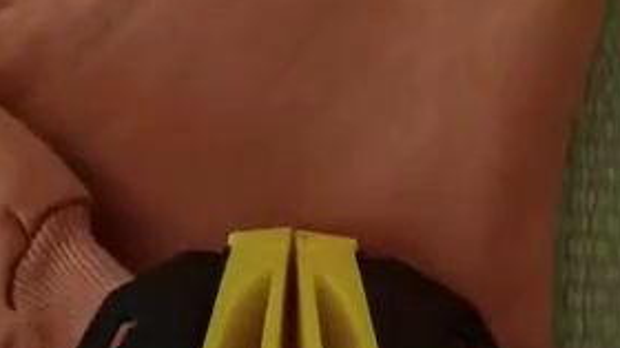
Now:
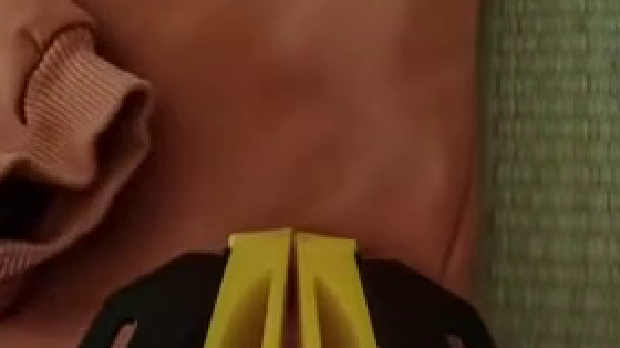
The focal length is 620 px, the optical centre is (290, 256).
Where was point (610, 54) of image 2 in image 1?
out of view
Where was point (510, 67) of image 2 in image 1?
[580, 284]
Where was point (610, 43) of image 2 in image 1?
out of view
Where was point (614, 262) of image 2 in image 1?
out of view
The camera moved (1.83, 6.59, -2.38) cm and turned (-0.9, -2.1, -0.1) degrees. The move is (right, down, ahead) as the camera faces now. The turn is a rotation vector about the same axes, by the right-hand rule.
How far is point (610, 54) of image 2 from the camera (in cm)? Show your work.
In image 1: out of view, so can't triangulate
Depth: about 17.5 cm
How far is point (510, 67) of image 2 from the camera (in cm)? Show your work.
In image 1: (580, 284)
Lens distortion: too large to triangulate
Depth: about 18.8 cm
